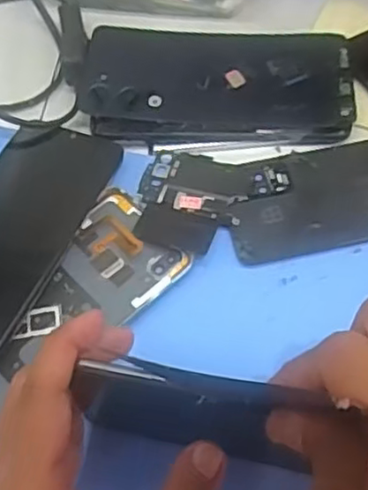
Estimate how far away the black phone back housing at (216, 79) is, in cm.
43.7
